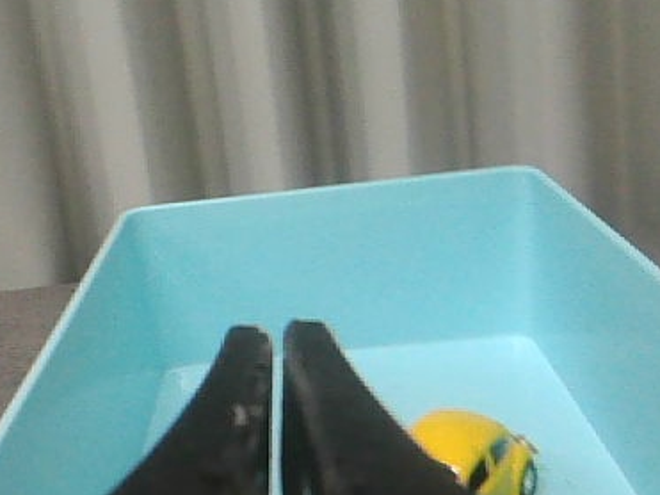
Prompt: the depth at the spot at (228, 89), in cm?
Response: 65.5

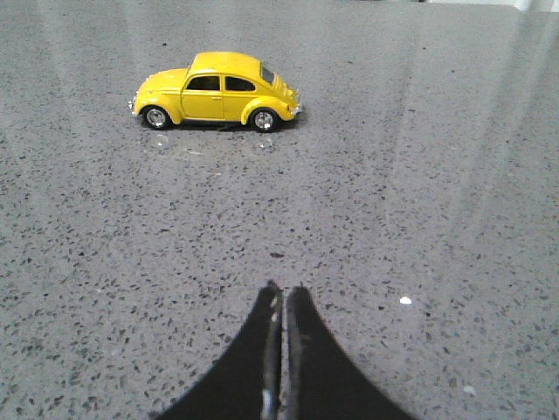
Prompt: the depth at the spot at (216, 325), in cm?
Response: 16.1

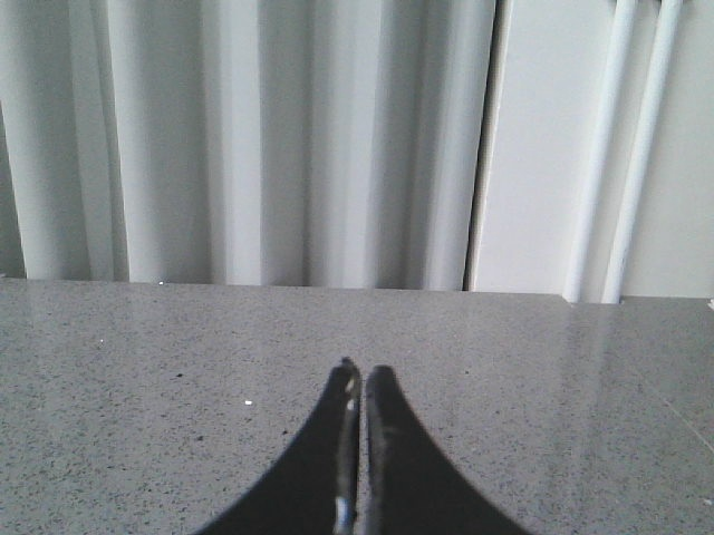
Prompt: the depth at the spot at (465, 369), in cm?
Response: 50.3

